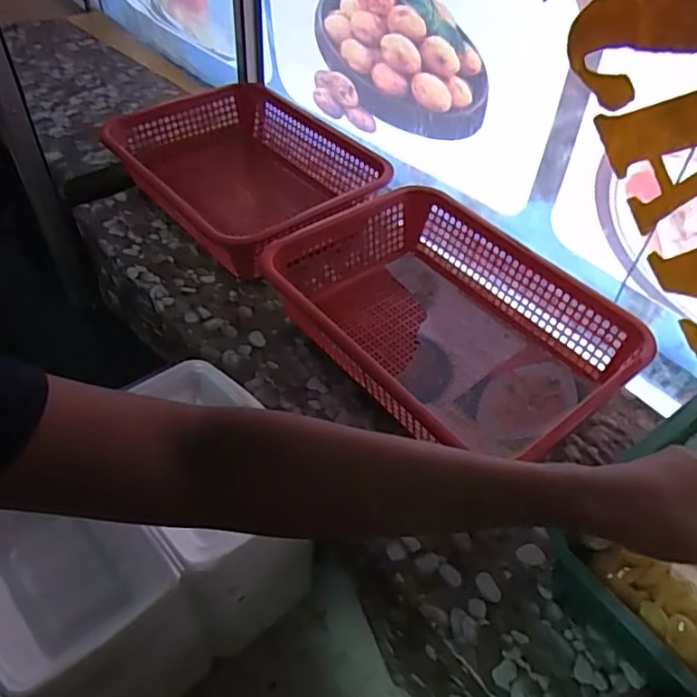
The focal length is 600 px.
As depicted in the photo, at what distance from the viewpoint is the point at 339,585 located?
68.4 cm

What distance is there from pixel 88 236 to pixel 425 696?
67.4cm

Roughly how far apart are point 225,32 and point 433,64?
1.750ft

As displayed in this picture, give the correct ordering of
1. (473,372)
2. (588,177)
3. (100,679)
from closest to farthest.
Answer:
(100,679)
(473,372)
(588,177)

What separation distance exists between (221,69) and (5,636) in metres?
1.13

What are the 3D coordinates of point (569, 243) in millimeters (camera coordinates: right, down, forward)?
(320, -152, 862)

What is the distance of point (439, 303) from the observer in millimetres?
709

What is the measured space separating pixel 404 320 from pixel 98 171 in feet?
1.72

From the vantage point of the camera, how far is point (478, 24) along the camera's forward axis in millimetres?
803

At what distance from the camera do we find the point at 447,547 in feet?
1.68

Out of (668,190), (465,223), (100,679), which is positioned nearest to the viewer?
(100,679)

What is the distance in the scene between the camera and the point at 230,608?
0.51 meters

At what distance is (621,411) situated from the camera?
0.62m

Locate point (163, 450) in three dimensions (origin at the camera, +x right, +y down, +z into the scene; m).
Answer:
(-0.114, 0.063, 0.367)

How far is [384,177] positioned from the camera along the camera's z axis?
29.32 inches

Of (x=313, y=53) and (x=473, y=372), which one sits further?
(x=313, y=53)

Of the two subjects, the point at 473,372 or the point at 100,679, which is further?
the point at 473,372

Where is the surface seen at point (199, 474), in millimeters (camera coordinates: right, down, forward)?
(-93, 78, 369)

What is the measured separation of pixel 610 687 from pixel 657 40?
502 millimetres

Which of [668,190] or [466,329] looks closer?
[668,190]

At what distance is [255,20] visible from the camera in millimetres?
1104

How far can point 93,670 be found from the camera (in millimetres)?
411

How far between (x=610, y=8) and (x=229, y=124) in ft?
1.99
